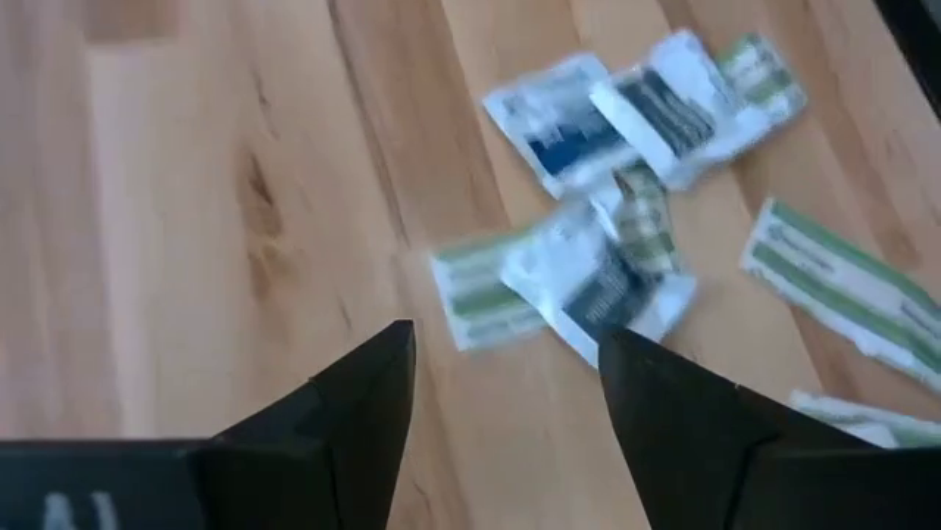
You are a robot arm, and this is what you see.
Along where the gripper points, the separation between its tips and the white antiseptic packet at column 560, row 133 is 0.08m.
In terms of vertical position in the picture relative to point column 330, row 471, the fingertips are further up.
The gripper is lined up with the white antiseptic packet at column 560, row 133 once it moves 0.02m to the right and 0.04m up.
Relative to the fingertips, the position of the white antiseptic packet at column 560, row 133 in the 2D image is higher.
